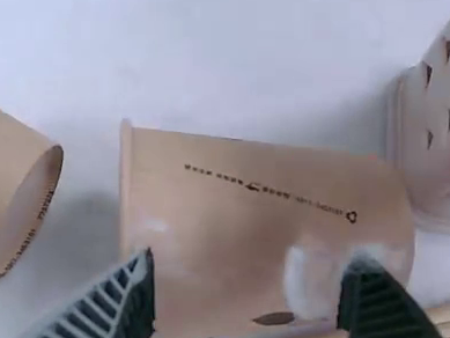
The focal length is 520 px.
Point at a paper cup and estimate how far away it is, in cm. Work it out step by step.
Location: (264, 227)
Endpoints: (119, 233), (414, 233)
Span in pixels = 414 − 119 = 295 px
Physical span ≈ 8.4 cm
Depth = focal length × physical span / span in pixels = 520 × 8.4 / 295 = 14.8 cm
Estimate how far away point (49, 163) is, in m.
0.184
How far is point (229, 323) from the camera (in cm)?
14.6
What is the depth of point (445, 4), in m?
0.234
